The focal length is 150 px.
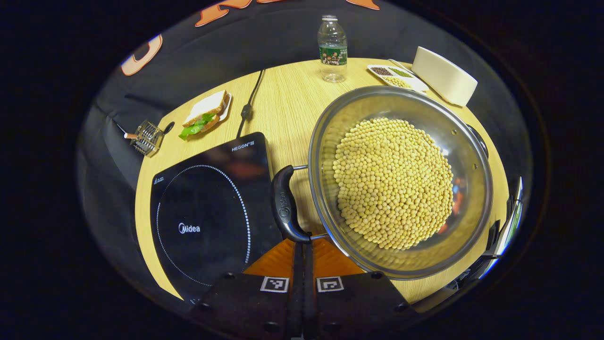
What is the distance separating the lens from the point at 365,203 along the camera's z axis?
16.0 centimetres

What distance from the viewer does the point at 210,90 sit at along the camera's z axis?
39.5 centimetres

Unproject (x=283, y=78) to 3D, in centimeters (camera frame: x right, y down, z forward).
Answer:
(-5.1, -29.2, 33.6)

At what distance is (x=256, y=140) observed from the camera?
0.602 feet

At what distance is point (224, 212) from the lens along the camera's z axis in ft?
0.475

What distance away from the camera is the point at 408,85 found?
0.786ft

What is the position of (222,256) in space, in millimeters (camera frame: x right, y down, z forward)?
(-86, 106, 121)

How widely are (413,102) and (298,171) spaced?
219 millimetres

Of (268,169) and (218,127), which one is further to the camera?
(218,127)

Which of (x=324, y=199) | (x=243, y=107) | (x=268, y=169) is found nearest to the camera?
(x=324, y=199)

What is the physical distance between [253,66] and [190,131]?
1.158ft

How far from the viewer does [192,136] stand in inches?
10.99

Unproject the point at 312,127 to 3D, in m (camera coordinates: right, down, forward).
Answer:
(0.018, -0.084, 0.239)

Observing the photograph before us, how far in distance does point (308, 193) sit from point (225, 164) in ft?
0.379

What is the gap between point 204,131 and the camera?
0.278 meters

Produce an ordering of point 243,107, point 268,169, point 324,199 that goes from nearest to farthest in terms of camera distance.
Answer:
point 324,199
point 268,169
point 243,107

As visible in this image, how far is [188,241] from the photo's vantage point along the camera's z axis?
131 millimetres

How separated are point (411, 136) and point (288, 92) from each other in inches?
10.74

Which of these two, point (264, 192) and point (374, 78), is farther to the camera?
point (374, 78)

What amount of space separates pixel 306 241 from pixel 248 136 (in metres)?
0.161

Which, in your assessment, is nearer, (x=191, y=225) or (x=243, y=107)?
(x=191, y=225)

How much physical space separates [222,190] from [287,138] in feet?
0.445

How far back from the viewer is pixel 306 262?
88 mm
